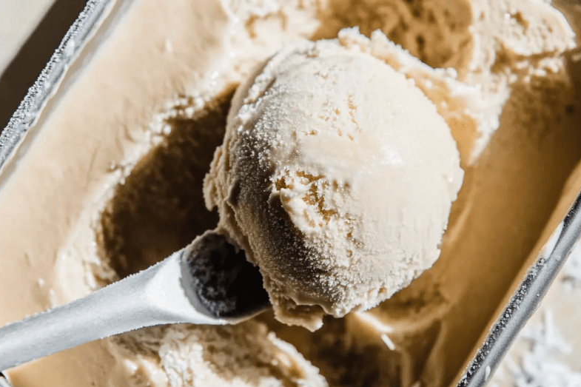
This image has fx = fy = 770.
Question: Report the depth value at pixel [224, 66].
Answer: Roughly 19.3 cm.

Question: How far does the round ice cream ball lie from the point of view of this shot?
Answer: Roughly 15.9 cm.

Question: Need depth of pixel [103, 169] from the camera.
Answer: Roughly 19.3 cm.

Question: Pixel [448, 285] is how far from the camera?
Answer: Roughly 20.2 cm.

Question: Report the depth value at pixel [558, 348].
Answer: Roughly 22.1 cm.

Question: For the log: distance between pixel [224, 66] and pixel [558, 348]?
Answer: Roughly 12.3 cm.

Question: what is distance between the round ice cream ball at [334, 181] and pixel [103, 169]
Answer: Roughly 6.6 cm.

